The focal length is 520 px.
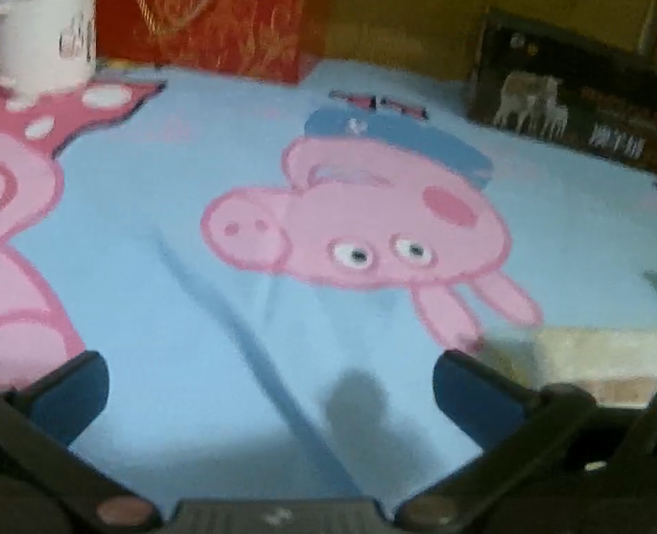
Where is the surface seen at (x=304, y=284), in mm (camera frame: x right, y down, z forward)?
(-10, 7, 216)

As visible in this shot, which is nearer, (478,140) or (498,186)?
(498,186)

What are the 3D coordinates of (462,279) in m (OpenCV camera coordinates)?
(0.061, 0.006, 0.232)

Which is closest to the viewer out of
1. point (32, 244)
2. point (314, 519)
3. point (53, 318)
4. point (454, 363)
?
point (314, 519)

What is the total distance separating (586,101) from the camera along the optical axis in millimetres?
358

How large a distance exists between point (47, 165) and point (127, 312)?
0.131 metres

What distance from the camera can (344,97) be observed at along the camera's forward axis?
15.50 inches

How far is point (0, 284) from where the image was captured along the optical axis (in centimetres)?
18.5

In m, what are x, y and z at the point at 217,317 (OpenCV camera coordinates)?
(-0.042, 0.020, 0.195)

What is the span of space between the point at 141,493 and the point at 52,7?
0.331 m

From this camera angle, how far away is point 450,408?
137 mm

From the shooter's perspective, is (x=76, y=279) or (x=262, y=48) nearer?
(x=76, y=279)

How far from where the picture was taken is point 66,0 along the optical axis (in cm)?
30.2

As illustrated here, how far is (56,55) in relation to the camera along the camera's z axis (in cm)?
32.0

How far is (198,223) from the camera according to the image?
0.781 ft

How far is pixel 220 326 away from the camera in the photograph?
19.2 cm

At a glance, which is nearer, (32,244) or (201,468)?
(201,468)

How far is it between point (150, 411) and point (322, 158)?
190mm

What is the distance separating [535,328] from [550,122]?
230 millimetres

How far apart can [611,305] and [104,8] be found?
44.3 centimetres

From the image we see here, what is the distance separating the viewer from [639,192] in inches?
13.42

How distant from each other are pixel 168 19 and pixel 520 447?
1.376 ft

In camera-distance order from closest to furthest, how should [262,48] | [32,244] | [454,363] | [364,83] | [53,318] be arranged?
1. [454,363]
2. [53,318]
3. [32,244]
4. [262,48]
5. [364,83]
